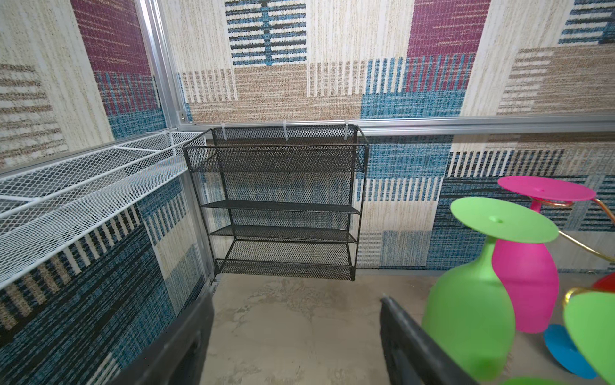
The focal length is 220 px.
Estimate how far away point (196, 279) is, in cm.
62.0
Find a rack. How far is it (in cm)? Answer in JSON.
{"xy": [280, 195], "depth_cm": 57.3}
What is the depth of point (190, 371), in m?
0.079
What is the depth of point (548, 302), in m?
0.253
